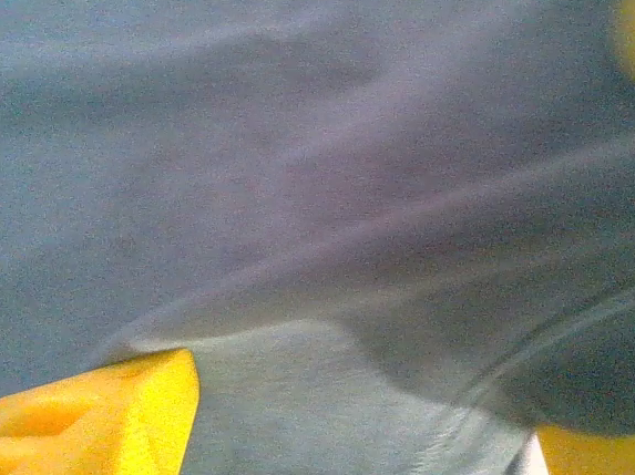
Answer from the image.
Measured at the fingertips, my distance to the t-shirt located at <331, 165> is 8 centimeters.
